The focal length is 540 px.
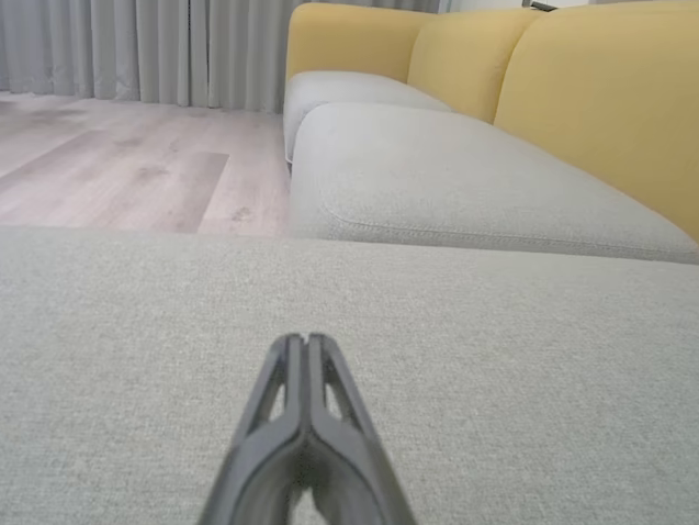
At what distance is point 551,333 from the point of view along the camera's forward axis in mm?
343

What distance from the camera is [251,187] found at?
1957mm

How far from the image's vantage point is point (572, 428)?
26.2 cm

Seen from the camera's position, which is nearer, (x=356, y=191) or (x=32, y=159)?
(x=356, y=191)

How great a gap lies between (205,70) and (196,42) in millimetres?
174

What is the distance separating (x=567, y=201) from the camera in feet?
2.57

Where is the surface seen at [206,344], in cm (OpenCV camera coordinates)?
(-7.9, 4.5, 28.9)

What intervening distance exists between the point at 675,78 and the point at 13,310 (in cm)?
104.6

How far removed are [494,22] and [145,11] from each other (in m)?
2.41

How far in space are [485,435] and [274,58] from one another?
3580 mm

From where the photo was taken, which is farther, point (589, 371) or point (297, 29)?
point (297, 29)

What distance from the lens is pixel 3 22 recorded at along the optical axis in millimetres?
3232

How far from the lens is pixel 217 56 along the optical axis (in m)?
3.46

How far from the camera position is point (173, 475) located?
0.673 feet

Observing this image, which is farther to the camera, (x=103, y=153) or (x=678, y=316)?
(x=103, y=153)

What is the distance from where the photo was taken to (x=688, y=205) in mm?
877

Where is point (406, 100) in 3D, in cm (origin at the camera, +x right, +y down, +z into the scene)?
(18.8, -54.6, 188.7)

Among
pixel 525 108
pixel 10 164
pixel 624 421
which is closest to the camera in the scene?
pixel 624 421

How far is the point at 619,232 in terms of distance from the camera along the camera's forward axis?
730 mm

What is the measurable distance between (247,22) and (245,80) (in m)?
0.34

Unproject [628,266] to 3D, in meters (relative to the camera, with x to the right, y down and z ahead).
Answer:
(0.252, 0.004, 0.507)

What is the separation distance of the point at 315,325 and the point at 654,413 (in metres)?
0.19

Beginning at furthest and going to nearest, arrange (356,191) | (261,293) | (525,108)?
(525,108), (356,191), (261,293)
